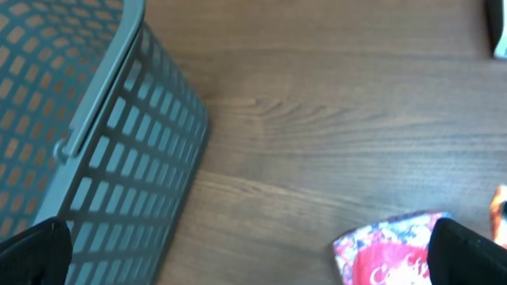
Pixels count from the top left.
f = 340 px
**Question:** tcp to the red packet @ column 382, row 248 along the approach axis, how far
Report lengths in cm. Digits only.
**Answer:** 18.8

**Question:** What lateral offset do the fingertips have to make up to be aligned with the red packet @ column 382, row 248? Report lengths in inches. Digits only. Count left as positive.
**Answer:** -5.7

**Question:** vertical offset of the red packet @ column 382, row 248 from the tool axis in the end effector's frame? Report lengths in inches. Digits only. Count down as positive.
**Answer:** 8.2

